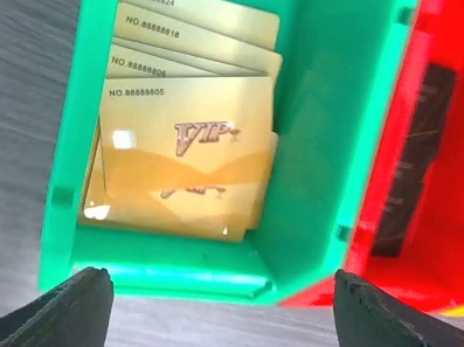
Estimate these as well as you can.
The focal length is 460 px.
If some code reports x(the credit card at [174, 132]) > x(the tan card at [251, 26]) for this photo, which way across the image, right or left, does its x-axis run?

Left

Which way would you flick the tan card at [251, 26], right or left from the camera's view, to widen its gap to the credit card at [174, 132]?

Right

